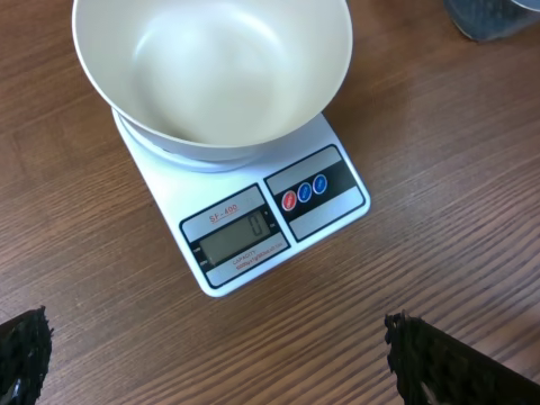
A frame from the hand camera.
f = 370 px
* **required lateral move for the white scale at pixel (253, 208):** Right.
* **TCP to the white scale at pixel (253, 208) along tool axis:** 7 inches.
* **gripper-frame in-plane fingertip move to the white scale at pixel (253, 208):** Right: 1 inch, then down: 2 inches.
